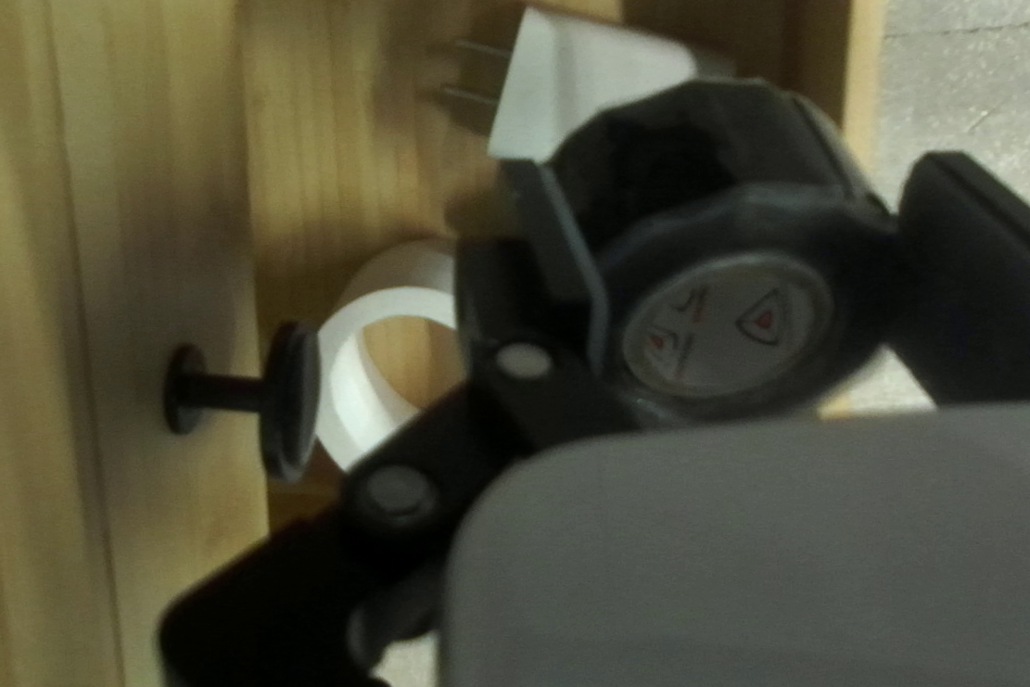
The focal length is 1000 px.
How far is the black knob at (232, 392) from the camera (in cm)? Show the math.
Physical size ~ 2.9 cm
Edges: (164, 382), (319, 406)
Size in the image = sqrt((319 - 164)**2 + (406 - 382)**2) = 157 px
Depth = focal length * physical size / size in the image = 1000 * 2.9 / 157 = 18.5 cm
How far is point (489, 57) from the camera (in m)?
0.267
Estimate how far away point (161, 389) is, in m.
0.182
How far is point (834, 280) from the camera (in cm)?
14.1
